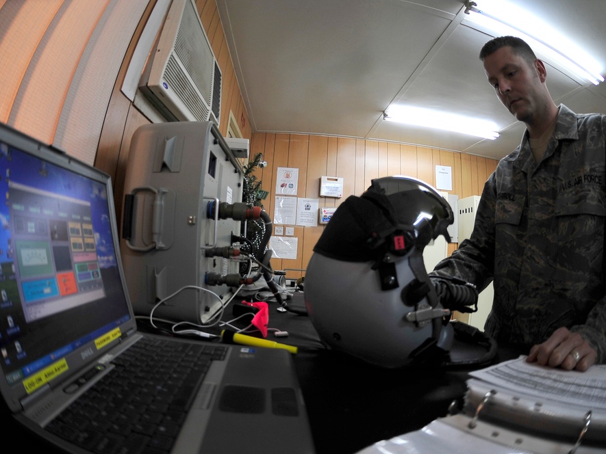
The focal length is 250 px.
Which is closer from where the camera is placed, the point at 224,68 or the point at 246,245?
the point at 246,245

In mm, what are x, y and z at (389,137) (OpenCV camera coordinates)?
(1054, -1095, 2989)

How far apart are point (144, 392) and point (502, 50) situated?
4.09 ft

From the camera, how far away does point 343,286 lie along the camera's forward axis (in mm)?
397

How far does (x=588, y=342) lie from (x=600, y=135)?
0.64 metres

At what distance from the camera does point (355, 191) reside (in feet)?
9.79

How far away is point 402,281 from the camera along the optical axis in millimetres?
387

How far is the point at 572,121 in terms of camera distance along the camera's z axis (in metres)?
0.75

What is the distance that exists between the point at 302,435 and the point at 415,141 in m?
3.41

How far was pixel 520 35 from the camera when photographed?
1547 mm

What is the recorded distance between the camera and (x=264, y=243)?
837mm

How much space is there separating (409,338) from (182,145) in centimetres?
67

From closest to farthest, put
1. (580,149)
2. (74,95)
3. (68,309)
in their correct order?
(68,309) → (74,95) → (580,149)

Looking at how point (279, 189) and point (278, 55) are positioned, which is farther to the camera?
point (279, 189)

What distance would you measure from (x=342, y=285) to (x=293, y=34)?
74.1 inches

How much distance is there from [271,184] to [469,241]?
2.39 meters

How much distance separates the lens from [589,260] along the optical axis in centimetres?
64

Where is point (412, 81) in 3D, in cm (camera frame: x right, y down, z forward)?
(89, -119, 199)

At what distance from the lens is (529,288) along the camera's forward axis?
733mm

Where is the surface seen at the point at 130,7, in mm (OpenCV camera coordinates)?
(-516, -661, 758)

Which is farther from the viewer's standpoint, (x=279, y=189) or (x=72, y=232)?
(x=279, y=189)

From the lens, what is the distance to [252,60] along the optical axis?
6.31ft

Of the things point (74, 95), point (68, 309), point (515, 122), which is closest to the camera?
point (68, 309)
